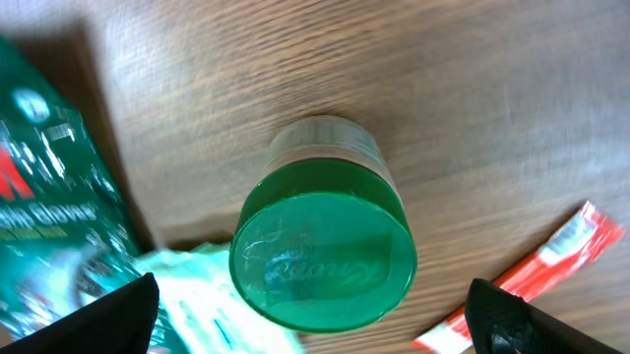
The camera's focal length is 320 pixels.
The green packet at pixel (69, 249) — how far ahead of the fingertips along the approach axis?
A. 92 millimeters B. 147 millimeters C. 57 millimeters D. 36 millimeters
A
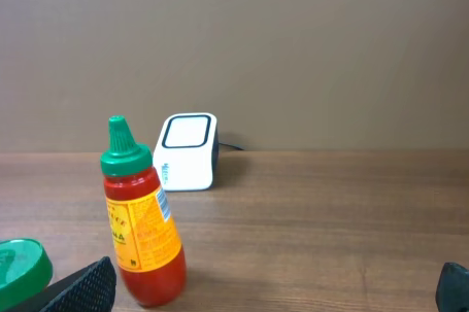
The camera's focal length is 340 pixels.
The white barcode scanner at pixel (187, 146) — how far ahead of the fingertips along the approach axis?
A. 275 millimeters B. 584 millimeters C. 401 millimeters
C
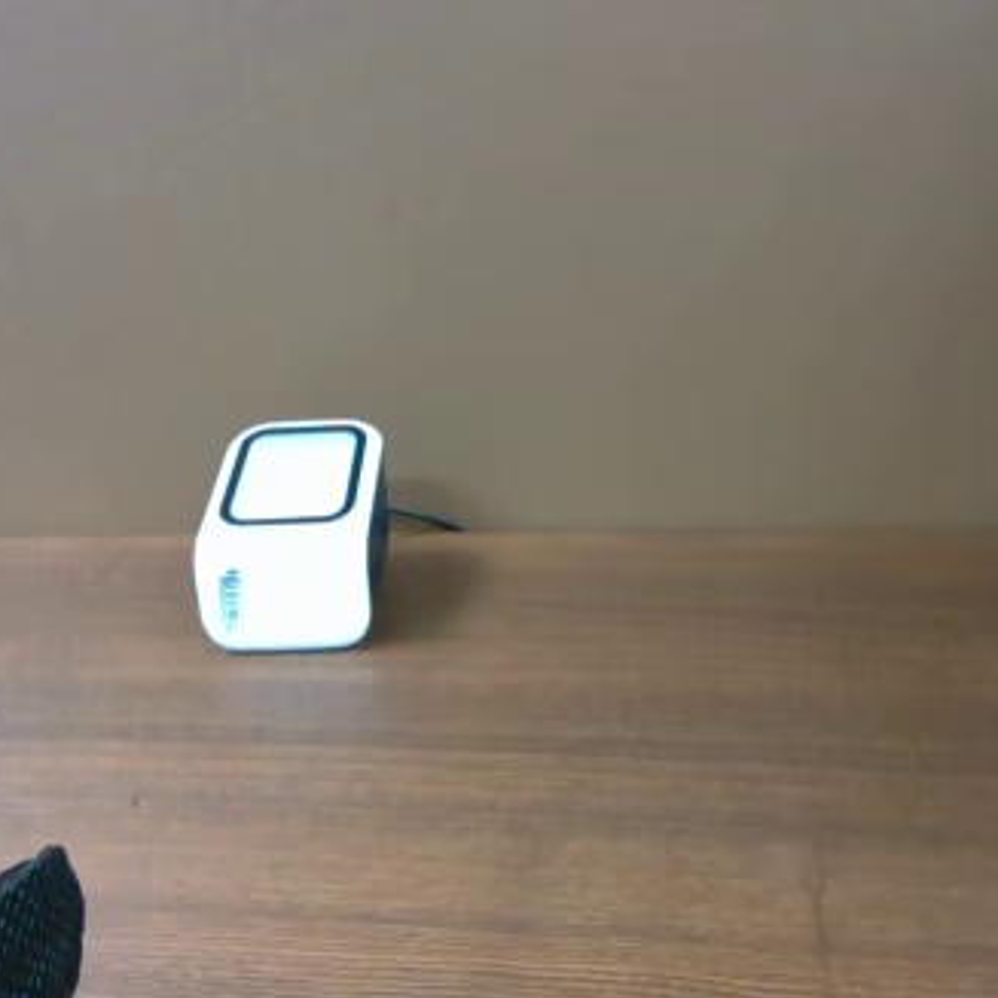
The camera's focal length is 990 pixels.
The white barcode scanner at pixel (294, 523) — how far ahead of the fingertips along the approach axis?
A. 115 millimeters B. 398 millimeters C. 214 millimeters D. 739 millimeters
B
